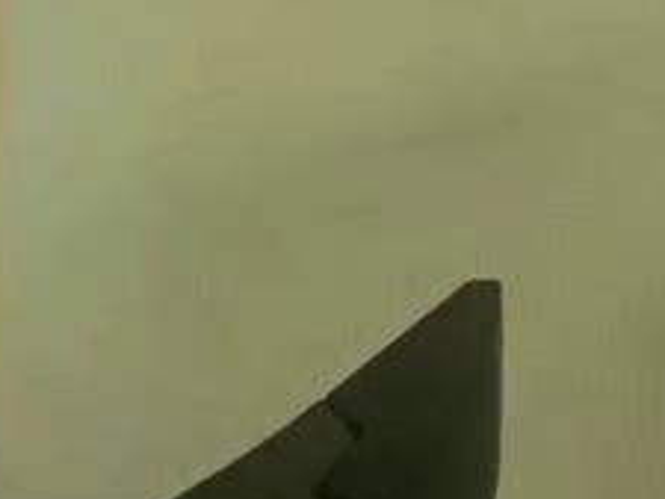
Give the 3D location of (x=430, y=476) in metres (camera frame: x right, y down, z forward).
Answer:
(0.007, 0.016, 0.068)

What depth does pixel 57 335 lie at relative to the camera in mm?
168

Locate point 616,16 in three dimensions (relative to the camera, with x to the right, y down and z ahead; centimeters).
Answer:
(4.3, -3.6, 14.0)

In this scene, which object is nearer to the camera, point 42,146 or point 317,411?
point 317,411

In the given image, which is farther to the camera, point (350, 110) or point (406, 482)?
point (350, 110)

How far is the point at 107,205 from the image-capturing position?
0.17 metres

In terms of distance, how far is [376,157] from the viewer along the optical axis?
0.15m

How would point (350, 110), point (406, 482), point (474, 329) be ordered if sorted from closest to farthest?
point (406, 482) < point (474, 329) < point (350, 110)

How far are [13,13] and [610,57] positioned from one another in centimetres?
10.2

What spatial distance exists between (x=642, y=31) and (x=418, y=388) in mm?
85

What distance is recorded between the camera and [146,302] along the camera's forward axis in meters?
0.16

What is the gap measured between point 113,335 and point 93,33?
50 mm

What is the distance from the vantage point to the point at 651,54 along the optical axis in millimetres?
138

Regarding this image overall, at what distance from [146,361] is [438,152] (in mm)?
57

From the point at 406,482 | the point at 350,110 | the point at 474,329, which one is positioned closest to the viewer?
the point at 406,482

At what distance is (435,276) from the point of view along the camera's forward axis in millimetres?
147

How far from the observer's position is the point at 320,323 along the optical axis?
0.503 ft

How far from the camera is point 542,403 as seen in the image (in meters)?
0.14

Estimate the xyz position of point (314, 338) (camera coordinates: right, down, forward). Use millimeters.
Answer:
(-2, 13, 153)

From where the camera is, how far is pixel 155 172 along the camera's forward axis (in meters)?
0.16

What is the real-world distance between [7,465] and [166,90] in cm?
6.5

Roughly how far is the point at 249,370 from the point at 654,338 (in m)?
0.06
